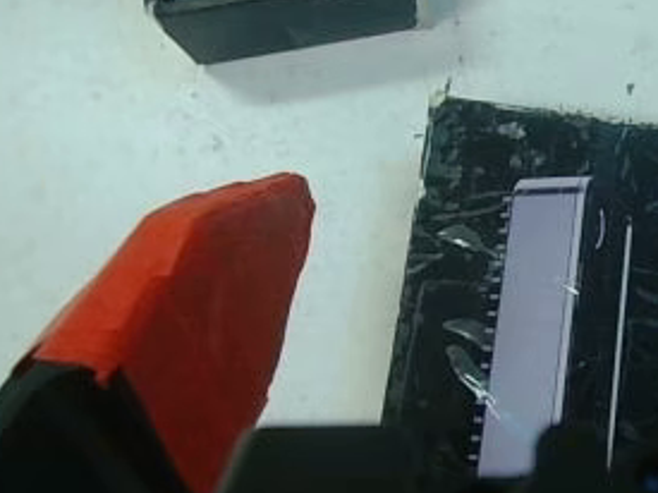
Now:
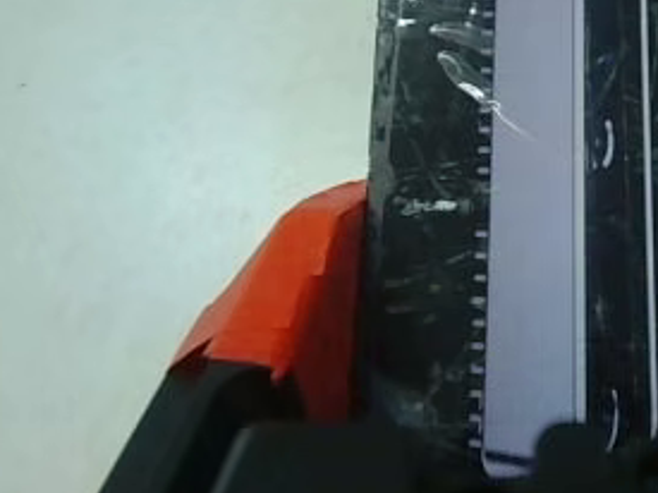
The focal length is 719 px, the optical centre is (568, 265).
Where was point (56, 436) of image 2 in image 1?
out of view
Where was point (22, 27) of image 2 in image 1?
out of view
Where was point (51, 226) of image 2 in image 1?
out of view
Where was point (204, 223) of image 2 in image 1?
out of view
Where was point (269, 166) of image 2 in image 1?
out of view
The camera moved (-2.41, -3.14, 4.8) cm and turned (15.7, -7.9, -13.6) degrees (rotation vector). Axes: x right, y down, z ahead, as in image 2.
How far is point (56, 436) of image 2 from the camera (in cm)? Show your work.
Same point in image 1: out of view, so can't triangulate
Estimated depth ≈ 11.9 cm
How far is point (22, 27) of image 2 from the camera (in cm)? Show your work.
Same point in image 1: out of view, so can't triangulate
Estimated depth ≈ 15.8 cm
